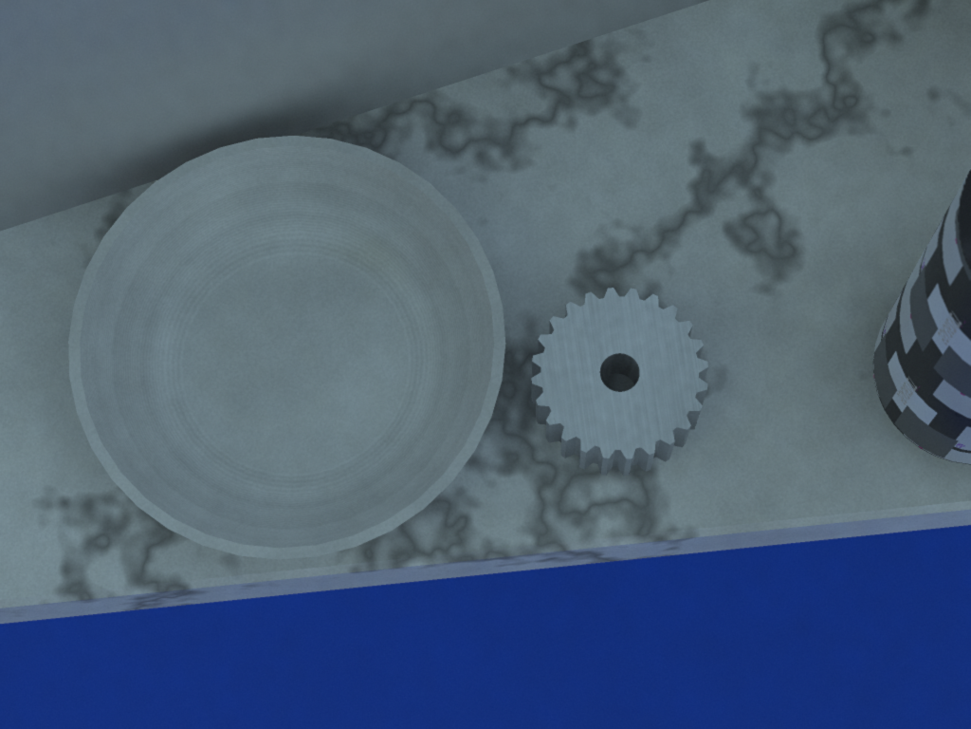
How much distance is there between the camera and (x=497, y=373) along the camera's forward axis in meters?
0.58

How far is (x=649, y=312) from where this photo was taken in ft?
1.92

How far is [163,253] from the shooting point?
1.968 feet

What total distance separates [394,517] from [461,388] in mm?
42

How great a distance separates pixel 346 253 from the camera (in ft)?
1.99

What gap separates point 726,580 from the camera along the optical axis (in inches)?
57.52

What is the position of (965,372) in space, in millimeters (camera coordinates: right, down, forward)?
(113, 2, 517)

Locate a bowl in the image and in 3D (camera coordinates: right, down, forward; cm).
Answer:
[286, 347], at (-5.4, -0.5, 60.2)

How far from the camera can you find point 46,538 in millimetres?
594

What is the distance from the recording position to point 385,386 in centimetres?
59.9

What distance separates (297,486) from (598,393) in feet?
0.28

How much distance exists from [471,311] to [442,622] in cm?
88.9

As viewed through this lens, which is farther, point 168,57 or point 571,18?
point 571,18

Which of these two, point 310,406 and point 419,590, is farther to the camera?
point 419,590

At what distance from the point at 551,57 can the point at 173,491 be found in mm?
164

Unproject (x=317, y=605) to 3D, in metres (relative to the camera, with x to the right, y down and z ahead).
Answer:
(-0.112, 0.160, 1.463)

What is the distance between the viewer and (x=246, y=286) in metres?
0.61

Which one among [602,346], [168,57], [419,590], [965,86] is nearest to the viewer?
[168,57]
